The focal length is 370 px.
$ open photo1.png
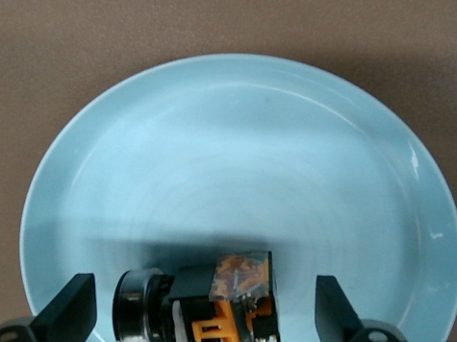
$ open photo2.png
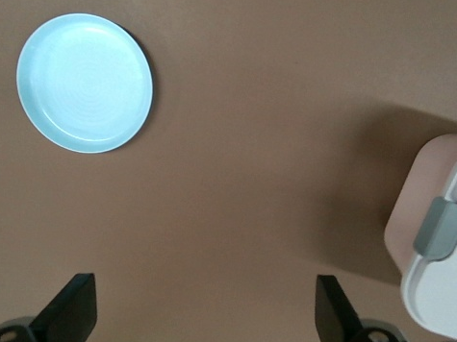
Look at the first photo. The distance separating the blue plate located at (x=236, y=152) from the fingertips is 6.5cm.
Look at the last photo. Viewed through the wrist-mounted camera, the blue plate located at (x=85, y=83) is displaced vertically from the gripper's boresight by 13.0cm up.
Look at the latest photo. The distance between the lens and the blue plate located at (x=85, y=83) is 51.3cm.
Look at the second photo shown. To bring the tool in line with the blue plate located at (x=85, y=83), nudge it left.
